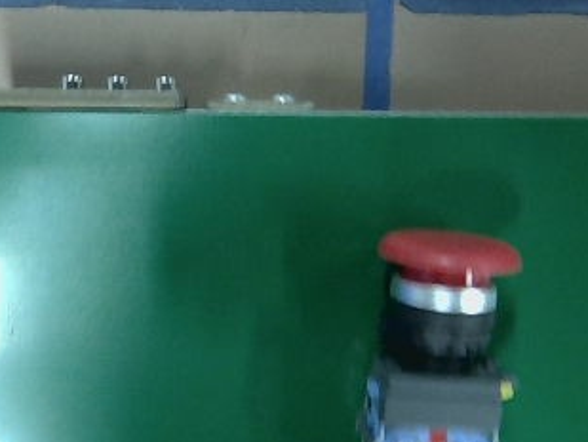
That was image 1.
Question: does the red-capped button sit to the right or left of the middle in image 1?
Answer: right

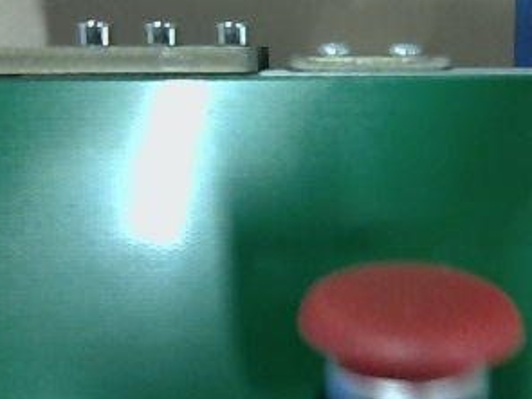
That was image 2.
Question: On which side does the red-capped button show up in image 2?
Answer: right

